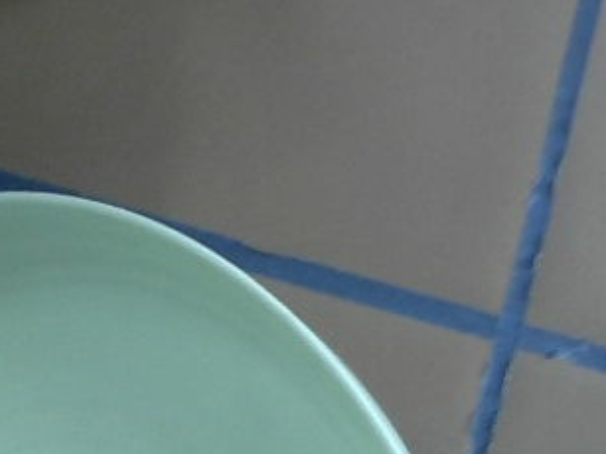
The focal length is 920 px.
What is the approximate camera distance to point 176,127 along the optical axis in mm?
332

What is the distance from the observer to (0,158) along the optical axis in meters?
0.32

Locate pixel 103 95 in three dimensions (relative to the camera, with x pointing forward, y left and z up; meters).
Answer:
(0.329, 0.068, 0.045)

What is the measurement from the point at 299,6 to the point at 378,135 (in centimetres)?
5.5

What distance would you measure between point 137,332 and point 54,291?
0.068ft

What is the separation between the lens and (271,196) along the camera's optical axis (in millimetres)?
335

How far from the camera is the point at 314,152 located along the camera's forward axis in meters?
0.34

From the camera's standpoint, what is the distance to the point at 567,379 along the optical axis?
0.34 metres

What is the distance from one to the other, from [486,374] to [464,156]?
0.08 meters

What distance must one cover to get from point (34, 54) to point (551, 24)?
191 mm

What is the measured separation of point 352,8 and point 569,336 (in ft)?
0.49

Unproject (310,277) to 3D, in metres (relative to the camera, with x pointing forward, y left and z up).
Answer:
(0.334, -0.003, -0.018)

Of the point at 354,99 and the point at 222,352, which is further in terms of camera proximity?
the point at 354,99

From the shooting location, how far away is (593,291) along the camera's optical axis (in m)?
0.35

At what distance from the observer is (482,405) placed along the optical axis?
0.34 metres

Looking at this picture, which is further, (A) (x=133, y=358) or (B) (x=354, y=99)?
(B) (x=354, y=99)

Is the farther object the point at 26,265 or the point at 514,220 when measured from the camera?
the point at 514,220

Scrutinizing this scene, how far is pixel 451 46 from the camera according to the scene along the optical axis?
347 mm

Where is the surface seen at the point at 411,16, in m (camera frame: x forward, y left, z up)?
(0.346, -0.041, 0.080)

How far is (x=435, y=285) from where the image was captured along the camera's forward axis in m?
0.34

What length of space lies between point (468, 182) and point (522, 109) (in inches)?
1.43
